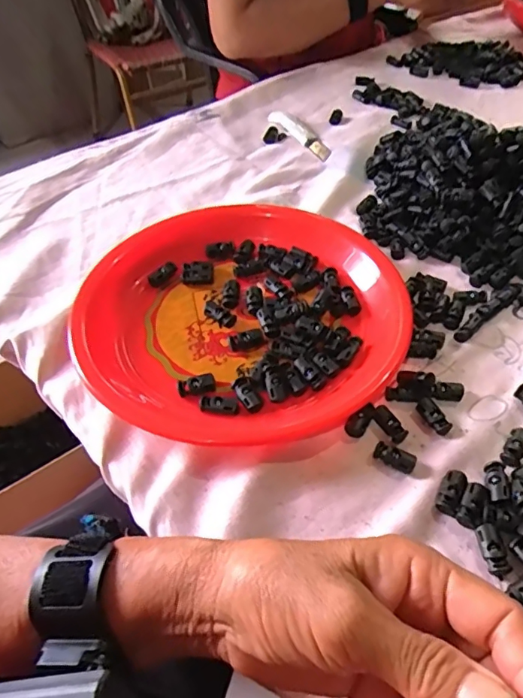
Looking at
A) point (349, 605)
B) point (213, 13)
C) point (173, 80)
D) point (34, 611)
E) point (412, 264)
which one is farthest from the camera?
point (173, 80)

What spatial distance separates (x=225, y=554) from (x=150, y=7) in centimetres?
158.9

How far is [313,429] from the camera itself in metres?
0.351

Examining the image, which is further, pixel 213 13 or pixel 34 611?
pixel 213 13

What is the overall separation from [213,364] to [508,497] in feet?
0.722

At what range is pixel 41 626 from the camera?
0.233m

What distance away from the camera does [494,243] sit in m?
0.455

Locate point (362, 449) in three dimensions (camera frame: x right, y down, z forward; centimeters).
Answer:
(6.9, 6.9, 34.3)

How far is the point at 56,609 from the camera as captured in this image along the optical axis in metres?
0.227

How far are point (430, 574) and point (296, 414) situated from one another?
17.2 cm

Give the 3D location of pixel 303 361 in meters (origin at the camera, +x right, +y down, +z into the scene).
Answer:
(0.031, 0.009, 0.382)

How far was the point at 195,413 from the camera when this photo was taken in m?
0.360

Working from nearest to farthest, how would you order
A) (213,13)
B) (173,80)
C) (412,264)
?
(412,264), (213,13), (173,80)

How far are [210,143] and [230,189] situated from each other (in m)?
0.093

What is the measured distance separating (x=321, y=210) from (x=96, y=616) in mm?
404

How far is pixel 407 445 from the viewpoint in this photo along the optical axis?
0.345 m

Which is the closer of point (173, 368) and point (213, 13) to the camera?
point (173, 368)

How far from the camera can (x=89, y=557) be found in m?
0.235

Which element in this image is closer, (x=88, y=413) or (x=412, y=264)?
(x=88, y=413)

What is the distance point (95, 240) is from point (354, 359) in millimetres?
283

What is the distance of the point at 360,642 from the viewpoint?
0.575 feet

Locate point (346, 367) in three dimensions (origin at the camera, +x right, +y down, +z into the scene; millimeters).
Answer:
(64, 14, 382)

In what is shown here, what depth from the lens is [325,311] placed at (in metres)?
0.418
